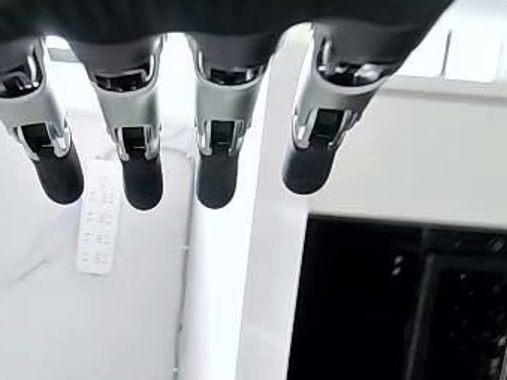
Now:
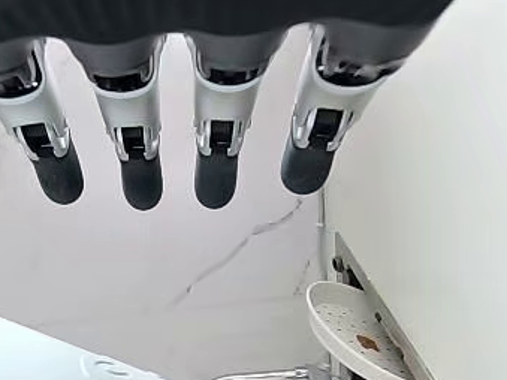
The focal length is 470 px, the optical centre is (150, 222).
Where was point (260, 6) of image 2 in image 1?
on the gripper
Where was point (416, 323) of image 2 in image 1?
out of view
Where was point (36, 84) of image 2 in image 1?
on the gripper
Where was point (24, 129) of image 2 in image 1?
on the gripper
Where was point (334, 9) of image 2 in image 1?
on the gripper
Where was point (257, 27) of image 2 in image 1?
on the gripper
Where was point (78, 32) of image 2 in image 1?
on the gripper
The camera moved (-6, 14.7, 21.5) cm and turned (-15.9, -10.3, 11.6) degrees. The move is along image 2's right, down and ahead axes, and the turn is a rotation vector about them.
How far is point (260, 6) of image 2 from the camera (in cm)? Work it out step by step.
Same point in image 1: it moves with the camera, so can't triangulate
Estimated depth ≈ 6.5 cm
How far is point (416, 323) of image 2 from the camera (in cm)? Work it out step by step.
Same point in image 1: out of view, so can't triangulate
Estimated depth ≈ 47.4 cm
